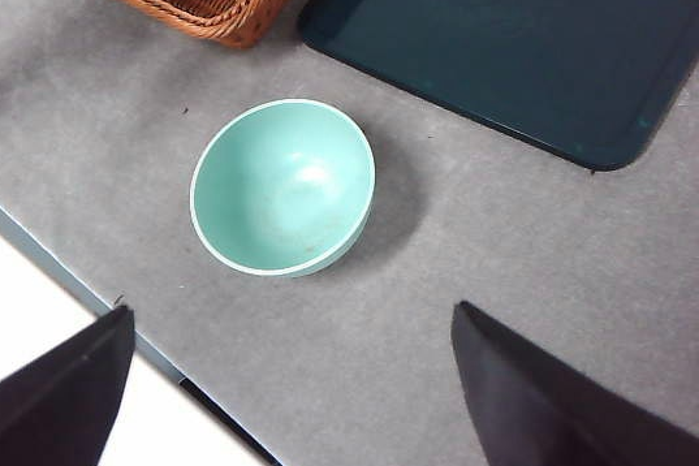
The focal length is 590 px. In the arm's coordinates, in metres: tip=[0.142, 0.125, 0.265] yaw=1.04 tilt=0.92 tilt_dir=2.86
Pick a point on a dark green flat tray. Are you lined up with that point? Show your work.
Dark green flat tray: at (505, 22)
Spot straight below the gripper: (428, 440)
Gap right in the image ≈ 0.085 m
Gap up in the image ≈ 0.275 m
Image right, in the arm's axes = (cos(yaw), sin(yaw)) = (cos(1.04), sin(1.04)) = (0.506, 0.862)
Image up, in the arm's axes = (-sin(yaw), cos(yaw)) = (-0.862, 0.506)
Move = gap right × image right + gap up × image up = 0.085 × (0.506, 0.862) + 0.275 × (-0.862, 0.506) = (-0.194, 0.212) m
New position = tip + move = (0.142, 0.125) + (-0.194, 0.212) = (-0.052, 0.337) m
Length of the move = √((-0.194)² + 0.212²) = 0.287 m
Lined up (within 0.02 m)? 0.287 ≥ 0.02, so no
